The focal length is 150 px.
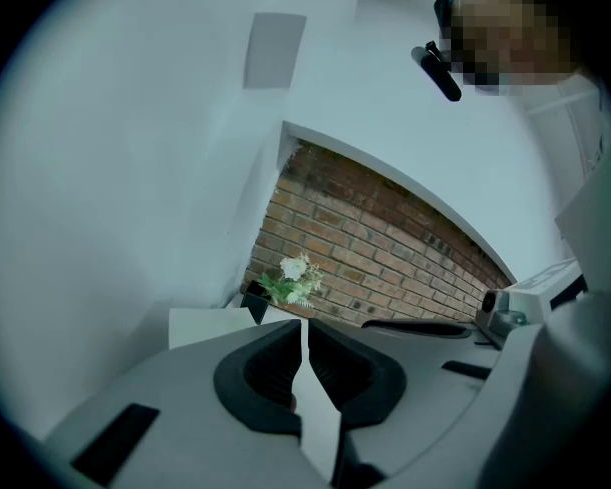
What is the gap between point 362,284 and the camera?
0.65 m

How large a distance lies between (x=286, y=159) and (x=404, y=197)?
1.761 ft

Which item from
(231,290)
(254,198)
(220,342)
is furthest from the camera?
(231,290)

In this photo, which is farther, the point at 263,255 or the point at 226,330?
the point at 263,255

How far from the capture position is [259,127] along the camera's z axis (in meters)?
0.36

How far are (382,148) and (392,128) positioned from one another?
9.3cm

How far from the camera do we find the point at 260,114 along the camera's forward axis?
13.83 inches

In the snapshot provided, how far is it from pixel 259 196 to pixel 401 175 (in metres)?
0.50

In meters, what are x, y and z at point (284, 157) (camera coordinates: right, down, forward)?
(-0.083, -0.345, 0.546)

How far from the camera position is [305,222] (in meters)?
0.61

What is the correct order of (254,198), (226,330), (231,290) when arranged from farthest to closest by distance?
(231,290) > (254,198) > (226,330)

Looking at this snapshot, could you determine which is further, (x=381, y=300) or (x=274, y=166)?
(x=381, y=300)

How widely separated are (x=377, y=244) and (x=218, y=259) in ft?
2.01

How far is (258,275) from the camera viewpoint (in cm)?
63.7

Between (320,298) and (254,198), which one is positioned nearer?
(254,198)

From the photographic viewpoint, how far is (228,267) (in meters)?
0.49

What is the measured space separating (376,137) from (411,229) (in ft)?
1.42

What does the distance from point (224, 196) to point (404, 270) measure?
789mm

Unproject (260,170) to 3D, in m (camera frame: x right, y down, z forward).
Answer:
(-0.141, -0.233, 0.436)

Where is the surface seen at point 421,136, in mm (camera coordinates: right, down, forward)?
(412, -388, 390)

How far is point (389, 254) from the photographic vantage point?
628 mm

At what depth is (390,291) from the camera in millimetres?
654

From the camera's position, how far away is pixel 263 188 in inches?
20.33
